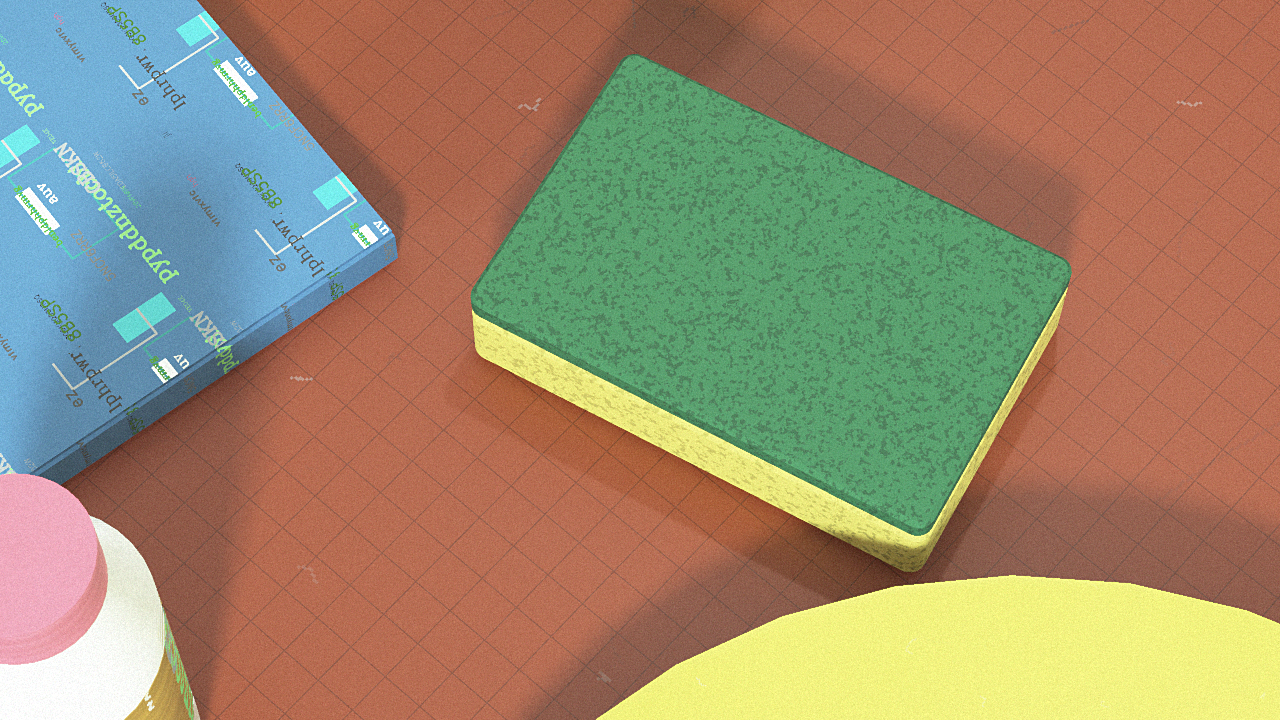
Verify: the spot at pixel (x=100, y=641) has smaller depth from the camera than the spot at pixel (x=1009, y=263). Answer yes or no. Yes.
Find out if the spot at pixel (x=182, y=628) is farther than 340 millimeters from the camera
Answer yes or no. Yes.
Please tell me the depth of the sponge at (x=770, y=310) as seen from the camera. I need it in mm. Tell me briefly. Estimated at 653 millimeters.
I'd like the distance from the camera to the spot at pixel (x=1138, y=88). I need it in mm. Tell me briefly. About 706 millimeters from the camera.
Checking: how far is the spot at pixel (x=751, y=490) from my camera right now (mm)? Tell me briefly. The depth is 660 millimeters.
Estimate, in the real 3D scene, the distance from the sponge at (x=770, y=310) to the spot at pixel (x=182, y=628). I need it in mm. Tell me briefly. Close to 133 millimeters.
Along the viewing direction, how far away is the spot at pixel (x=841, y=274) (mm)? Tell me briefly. Looks like 657 millimeters.
